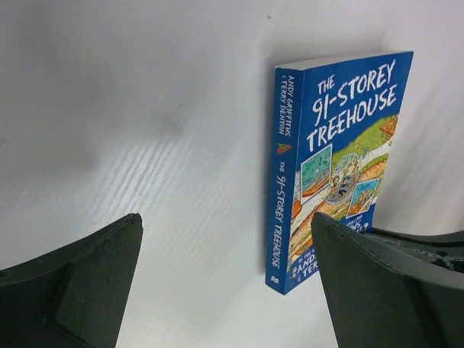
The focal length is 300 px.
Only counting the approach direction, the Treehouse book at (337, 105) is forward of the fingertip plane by 9.5 centimetres.
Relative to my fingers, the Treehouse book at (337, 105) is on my right.
